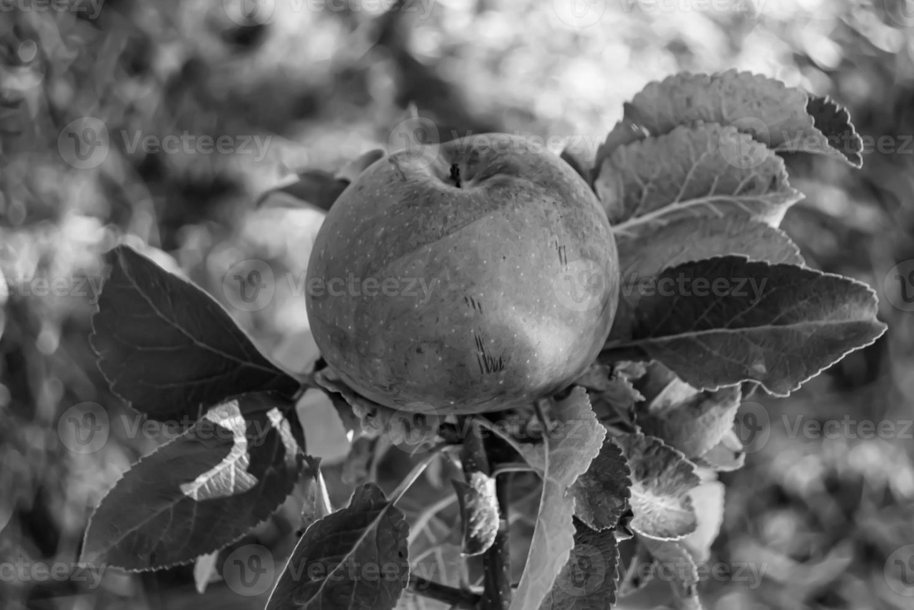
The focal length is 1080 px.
* **measured depth of the leaf near (752, 322):** 11 in
* **measured depth of the apple near (464, 276):** 10 in
* **grip width for the apple near (464, 276):** 3 in
